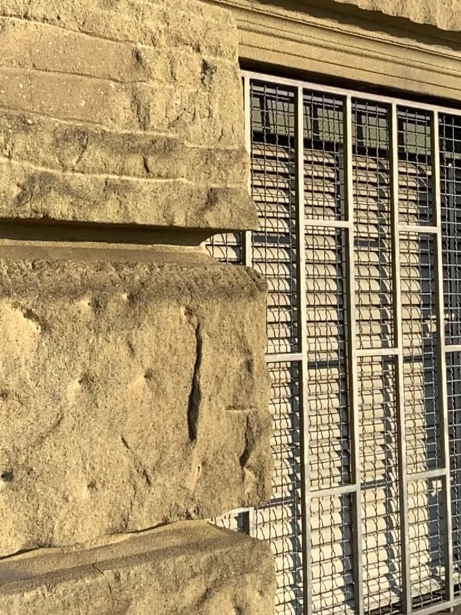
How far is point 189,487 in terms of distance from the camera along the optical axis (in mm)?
1625

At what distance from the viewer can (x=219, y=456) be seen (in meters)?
1.67

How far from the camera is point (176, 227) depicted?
5.67 ft

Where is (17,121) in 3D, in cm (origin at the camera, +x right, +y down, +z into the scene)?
(-34, -29, 146)

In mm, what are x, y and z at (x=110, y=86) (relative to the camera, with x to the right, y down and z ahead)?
(-208, -380, 1580)

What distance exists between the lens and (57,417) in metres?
1.48

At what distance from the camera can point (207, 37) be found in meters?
1.74

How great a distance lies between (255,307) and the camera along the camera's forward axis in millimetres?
1765

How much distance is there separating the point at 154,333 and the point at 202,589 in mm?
441

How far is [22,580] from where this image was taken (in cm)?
151

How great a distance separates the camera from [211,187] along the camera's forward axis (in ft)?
5.53

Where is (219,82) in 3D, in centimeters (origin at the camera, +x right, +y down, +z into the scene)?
(-2, -43, 175)

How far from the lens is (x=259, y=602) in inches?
69.2
